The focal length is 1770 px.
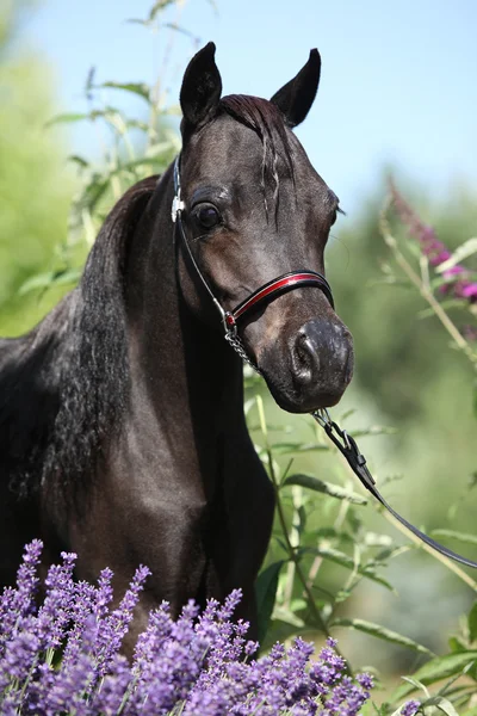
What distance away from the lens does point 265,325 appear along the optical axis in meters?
4.18

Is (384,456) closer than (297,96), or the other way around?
(297,96)

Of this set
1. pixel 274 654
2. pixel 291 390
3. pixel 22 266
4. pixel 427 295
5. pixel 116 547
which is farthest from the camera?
pixel 22 266

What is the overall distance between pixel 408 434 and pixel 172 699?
2343 cm

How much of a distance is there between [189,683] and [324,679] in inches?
24.4

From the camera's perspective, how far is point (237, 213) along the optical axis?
4336 mm

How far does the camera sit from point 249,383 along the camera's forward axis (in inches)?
284

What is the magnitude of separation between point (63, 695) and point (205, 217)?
216 centimetres

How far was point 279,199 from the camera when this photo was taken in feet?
14.2

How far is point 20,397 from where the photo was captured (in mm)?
5582

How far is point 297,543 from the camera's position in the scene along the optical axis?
6.58 m

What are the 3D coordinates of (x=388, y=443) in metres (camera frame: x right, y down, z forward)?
(2.15, 1.23, 25.47)

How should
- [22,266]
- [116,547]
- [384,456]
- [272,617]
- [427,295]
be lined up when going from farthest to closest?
[22,266] > [384,456] > [427,295] > [272,617] > [116,547]

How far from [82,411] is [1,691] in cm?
248

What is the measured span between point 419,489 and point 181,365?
15490mm

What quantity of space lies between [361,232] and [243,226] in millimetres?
28347

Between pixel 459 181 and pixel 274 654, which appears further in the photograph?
pixel 459 181

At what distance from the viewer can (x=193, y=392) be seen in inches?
195

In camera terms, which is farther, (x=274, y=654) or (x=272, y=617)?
(x=272, y=617)

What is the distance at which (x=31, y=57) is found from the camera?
128 ft

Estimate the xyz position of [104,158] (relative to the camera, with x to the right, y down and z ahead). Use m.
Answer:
(-0.64, -0.95, 8.45)

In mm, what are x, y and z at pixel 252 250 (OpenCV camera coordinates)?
(33, -261, 4285)

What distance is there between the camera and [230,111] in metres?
4.71
